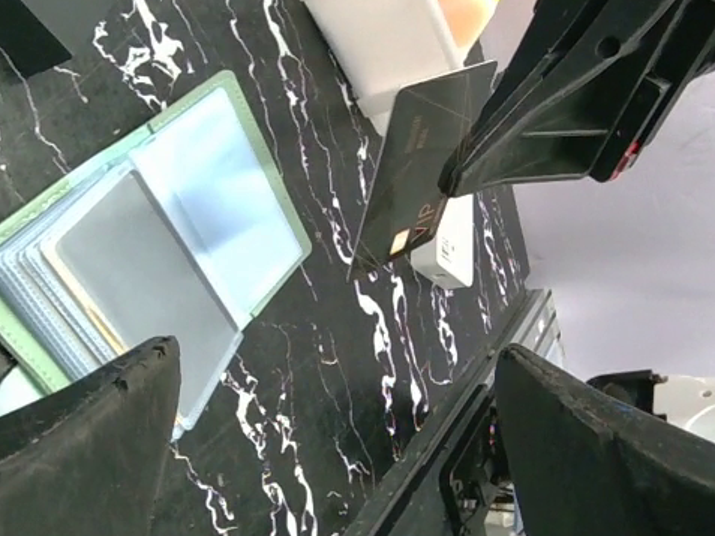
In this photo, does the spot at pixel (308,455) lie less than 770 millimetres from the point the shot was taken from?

yes

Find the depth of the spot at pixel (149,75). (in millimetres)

I'd say 281 millimetres.

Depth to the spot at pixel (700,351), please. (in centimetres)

That's 74.4 centimetres.

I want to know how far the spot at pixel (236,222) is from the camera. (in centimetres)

It's about 30.0 centimetres away.

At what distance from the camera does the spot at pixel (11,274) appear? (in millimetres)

Close to 203 millimetres.

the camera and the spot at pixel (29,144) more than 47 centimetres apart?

no

